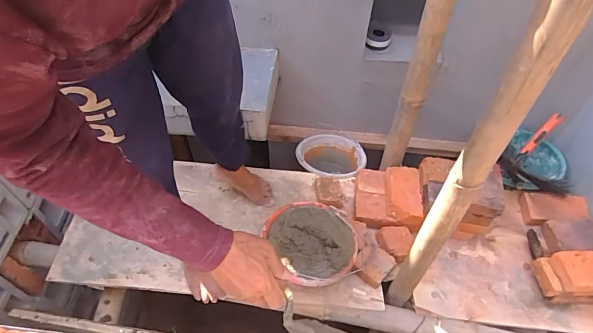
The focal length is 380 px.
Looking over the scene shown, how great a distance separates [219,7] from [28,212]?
2.940ft

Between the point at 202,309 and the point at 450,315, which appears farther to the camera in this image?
the point at 202,309

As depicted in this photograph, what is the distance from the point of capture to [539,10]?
0.457 metres

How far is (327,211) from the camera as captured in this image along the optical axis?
1054 millimetres

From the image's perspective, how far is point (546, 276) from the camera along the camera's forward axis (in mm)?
1105

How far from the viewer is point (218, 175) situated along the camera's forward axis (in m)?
1.174

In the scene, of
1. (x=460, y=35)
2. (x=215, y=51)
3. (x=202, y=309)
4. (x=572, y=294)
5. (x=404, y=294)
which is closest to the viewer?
(x=215, y=51)

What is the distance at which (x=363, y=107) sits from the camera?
1414 mm

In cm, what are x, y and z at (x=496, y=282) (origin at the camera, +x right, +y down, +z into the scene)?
(59.2, 34.8, 115.7)

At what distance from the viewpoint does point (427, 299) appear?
109.5 centimetres

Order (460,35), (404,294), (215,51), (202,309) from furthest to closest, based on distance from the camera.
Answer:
(202,309), (460,35), (404,294), (215,51)

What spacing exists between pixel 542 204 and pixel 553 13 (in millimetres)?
992

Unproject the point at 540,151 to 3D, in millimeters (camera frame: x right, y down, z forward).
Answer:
(871, -51, 1424)

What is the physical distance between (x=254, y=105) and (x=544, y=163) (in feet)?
3.404

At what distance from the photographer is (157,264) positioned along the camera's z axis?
1.075m

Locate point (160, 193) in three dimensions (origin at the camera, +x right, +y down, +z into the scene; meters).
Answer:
(-0.160, 0.032, 0.442)

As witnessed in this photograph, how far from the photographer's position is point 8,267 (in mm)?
1029

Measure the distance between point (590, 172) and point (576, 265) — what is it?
33.2 centimetres

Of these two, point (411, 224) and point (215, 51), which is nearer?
point (215, 51)

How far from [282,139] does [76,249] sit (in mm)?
824

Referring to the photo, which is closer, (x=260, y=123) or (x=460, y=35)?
(x=260, y=123)

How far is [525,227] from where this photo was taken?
127.0 centimetres

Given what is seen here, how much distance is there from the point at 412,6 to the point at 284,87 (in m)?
0.488
